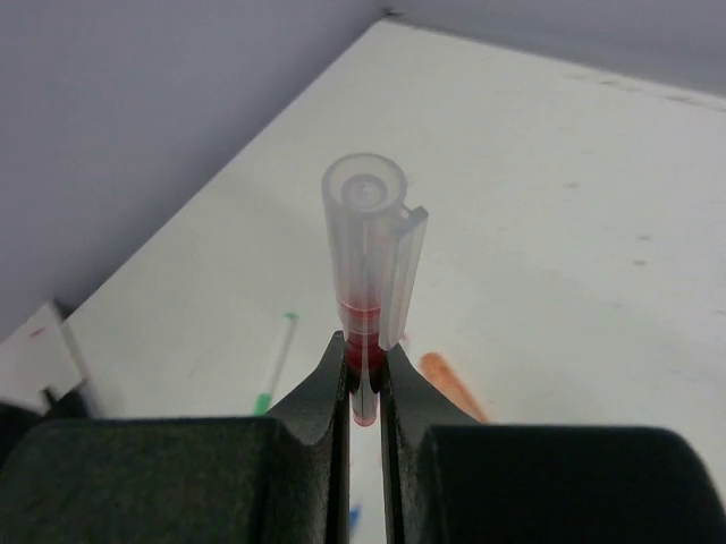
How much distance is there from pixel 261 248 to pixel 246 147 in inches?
8.26

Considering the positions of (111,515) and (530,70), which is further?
(530,70)

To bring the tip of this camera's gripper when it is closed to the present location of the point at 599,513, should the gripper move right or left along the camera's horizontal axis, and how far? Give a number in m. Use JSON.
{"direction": "right", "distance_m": 0.017}

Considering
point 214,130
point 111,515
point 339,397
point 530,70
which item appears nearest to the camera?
point 111,515

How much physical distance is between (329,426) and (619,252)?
405 mm

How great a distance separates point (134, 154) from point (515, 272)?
0.575 meters

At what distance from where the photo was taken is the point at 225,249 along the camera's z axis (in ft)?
1.921

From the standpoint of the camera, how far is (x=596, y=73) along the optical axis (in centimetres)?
52.6

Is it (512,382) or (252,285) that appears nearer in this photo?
(512,382)

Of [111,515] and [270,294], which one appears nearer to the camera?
[111,515]

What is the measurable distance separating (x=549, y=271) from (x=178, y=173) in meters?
0.594

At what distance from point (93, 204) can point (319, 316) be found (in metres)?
0.422

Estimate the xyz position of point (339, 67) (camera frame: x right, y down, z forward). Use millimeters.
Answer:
(-52, -338, 709)

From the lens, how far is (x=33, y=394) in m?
0.571

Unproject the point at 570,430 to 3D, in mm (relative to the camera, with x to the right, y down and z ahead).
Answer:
(15, 12, 34)

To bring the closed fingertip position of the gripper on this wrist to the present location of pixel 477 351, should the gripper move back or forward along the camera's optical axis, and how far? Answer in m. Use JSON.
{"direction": "forward", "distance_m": 0.253}

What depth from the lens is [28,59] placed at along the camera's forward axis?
1.742 feet

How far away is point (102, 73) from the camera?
1.935 feet

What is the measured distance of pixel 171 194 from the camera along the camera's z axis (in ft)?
2.396

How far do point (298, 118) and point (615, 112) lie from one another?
428mm

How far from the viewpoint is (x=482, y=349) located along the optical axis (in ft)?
1.320

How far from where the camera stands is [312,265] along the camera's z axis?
52.1 cm

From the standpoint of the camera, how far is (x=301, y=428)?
0.247 ft

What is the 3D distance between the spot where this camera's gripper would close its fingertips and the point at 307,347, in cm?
32.9

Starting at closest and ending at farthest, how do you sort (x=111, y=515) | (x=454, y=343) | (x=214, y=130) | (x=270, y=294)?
(x=111, y=515) < (x=454, y=343) < (x=270, y=294) < (x=214, y=130)

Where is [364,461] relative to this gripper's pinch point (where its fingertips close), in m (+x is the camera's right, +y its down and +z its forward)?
(-0.005, 0.142, 0.239)

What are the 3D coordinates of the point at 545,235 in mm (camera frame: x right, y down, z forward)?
(170, -43, 438)
